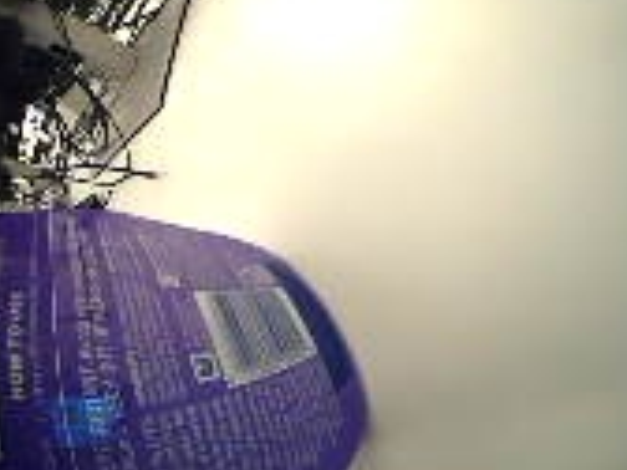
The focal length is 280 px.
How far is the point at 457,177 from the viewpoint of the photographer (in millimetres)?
86

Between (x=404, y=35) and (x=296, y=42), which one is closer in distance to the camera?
(x=404, y=35)

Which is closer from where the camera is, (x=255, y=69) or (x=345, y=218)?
(x=345, y=218)

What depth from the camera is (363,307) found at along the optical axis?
100 mm

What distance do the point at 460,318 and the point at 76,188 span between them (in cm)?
62.6

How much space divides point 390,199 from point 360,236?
0.017 m

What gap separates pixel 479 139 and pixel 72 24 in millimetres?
470

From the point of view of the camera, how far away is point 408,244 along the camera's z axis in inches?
3.69

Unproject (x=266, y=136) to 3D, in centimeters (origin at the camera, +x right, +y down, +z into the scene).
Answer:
(-2.4, -5.2, 14.2)

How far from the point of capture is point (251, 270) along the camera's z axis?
96mm

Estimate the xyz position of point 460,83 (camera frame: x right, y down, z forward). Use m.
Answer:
(0.055, -0.050, 0.086)

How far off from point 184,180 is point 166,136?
0.248 feet

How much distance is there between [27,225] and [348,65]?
0.139 metres

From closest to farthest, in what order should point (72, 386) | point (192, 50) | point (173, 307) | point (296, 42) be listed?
point (72, 386) → point (173, 307) → point (296, 42) → point (192, 50)

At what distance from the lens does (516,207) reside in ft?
0.246

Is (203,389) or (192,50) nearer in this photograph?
(203,389)

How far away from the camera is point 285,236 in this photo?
0.125m

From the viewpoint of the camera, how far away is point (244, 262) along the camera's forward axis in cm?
9.6

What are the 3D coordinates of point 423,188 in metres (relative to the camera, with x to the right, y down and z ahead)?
(0.037, -0.014, 0.092)

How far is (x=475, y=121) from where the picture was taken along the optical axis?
0.272ft

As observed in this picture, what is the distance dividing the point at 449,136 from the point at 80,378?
0.397 ft

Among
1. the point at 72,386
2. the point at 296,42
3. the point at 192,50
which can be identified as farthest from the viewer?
the point at 192,50

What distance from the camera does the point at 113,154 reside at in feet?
0.961
